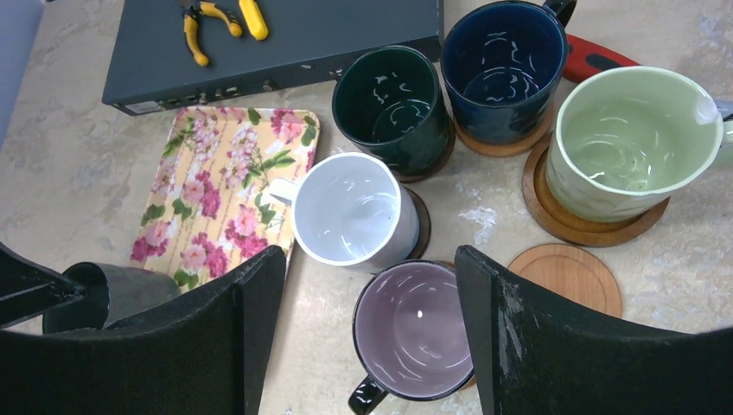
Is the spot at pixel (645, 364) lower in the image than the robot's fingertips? yes
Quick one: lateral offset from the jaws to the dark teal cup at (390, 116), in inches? 0.7 to the right
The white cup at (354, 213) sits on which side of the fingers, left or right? left
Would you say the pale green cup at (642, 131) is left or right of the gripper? right
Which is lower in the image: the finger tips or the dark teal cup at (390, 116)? the finger tips
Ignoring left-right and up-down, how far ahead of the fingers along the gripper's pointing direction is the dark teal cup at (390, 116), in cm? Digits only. 22.2
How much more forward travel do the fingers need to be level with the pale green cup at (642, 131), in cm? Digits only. 13.8
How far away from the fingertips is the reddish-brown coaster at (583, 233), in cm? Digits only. 23.0
